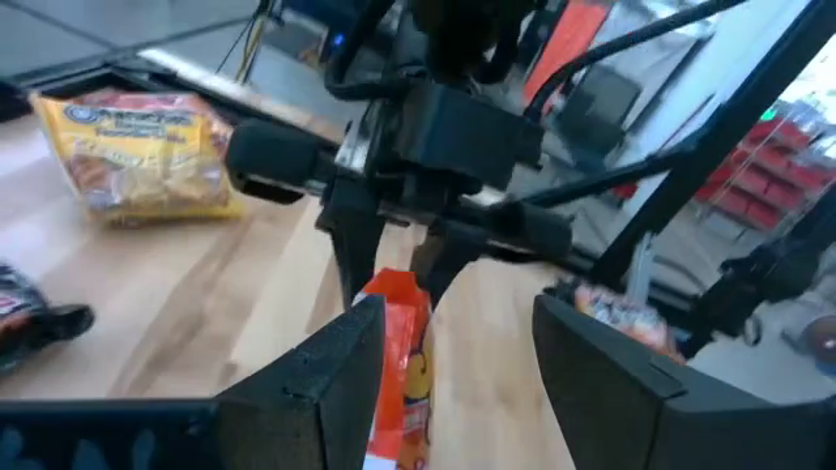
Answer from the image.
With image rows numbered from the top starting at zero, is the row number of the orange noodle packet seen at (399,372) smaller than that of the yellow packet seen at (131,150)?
No.

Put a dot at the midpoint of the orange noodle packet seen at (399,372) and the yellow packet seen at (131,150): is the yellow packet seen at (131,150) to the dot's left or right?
Left.

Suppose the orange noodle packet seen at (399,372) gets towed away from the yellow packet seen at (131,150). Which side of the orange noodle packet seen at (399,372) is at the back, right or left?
Left.

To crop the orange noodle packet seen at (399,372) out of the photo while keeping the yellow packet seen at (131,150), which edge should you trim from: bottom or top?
Bottom.

